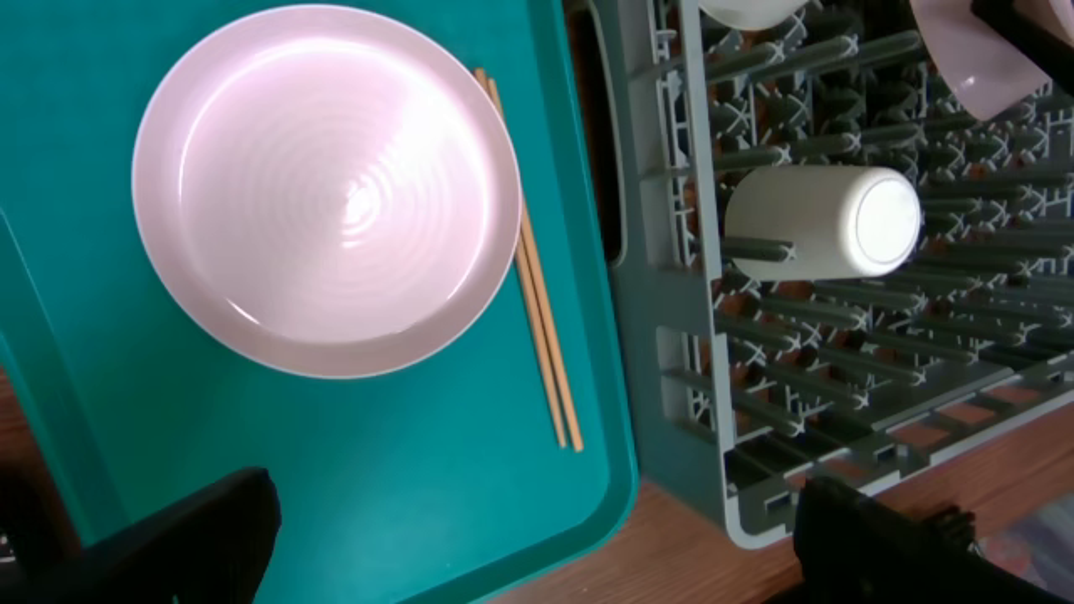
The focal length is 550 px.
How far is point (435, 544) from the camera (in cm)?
34.3
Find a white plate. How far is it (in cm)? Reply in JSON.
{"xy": [326, 168], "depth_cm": 28.6}
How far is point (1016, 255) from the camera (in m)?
0.445
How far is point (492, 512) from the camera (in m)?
0.354
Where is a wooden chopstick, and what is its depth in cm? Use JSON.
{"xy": [531, 274], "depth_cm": 33.6}
